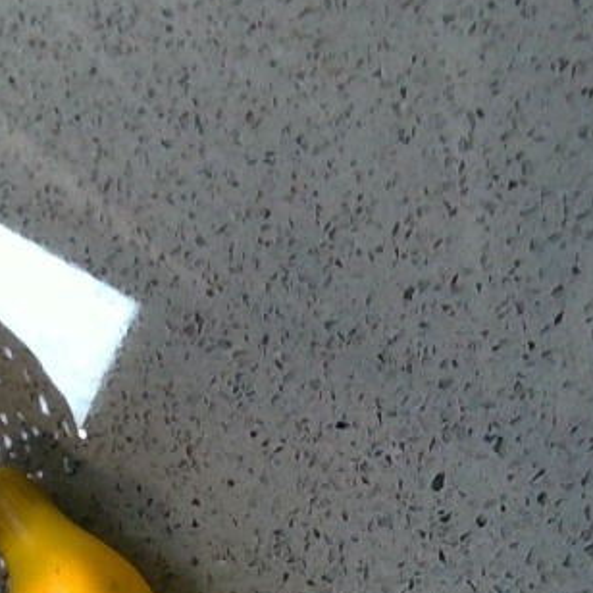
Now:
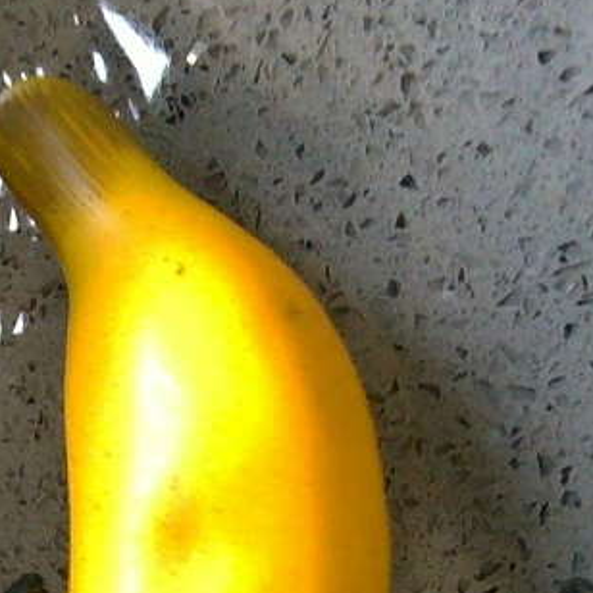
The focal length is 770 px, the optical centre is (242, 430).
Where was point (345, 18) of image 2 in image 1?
[155, 418]
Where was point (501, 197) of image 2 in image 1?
[242, 507]
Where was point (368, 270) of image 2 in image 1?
[180, 552]
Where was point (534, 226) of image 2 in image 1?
[259, 521]
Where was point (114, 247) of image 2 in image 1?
[28, 559]
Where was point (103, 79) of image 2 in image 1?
[31, 453]
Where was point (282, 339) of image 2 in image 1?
out of view
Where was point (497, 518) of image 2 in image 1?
out of view
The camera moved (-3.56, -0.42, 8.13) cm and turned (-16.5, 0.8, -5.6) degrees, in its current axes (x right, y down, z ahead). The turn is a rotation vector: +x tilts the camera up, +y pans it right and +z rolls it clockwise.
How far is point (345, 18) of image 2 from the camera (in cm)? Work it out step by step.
Match in image 1: (155, 418)
Lens distortion: small
With the camera's turn undone = (155, 418) rotated by (16.5, -0.8, 5.6) degrees = (152, 179)
Disparity in x = 152 - 345 = -193 px
Pixels from centre = 152 - 242 = -90 px
Depth = (focal length * move right - pixels from centre * move ahead) / disparity = (770 * (-3.56) - (-90) * 8.13) / (-193) = (-2741.2 - (-731.7)) / (-193) = -2009.5 / (-193) = 10.4 cm
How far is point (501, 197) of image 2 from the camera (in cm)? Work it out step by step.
Match in image 1: (242, 507)
Lens distortion: small
With the camera's turn undone = (242, 507) rotated by (16.5, -0.8, 5.6) degrees = (235, 283)
Disparity in x = 235 - 501 = -266 px
Pixels from centre = 235 - 242 = -7 px
Depth = (focal length * move right - pixels from centre * move ahead) / disparity = (770 * (-3.56) - (-7) * 8.13) / (-266) = (-2741.2 - (-56.91)) / (-266) = -2684.29 / (-266) = 10.1 cm
